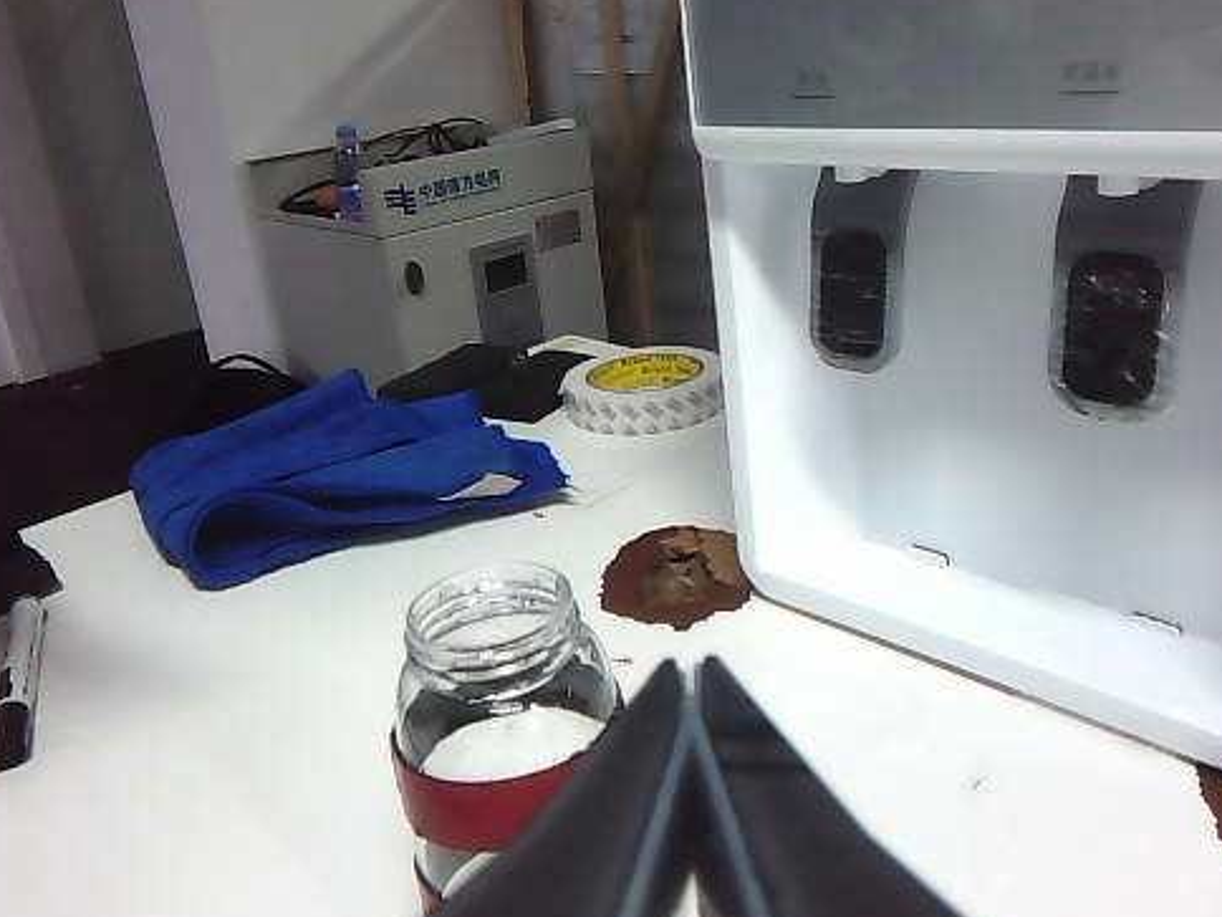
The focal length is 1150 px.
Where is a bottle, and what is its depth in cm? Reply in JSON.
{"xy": [501, 706], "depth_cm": 28.2}
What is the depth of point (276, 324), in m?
2.160
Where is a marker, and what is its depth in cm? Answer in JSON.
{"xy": [13, 680], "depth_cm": 50.6}
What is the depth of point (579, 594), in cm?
54.5
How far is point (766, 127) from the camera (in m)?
0.411
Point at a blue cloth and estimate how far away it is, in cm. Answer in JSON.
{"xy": [324, 473], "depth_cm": 62.4}
